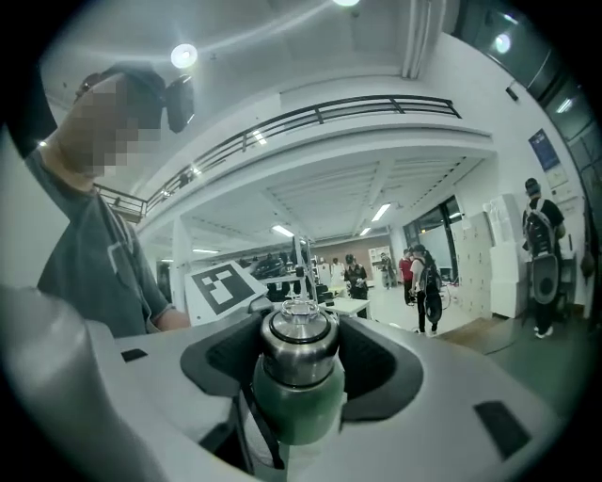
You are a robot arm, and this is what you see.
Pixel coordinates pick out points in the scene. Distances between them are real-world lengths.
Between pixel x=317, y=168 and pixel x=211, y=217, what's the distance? 9.1 feet
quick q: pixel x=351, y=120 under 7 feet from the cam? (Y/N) Y
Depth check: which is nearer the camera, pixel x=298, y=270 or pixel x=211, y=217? pixel x=298, y=270
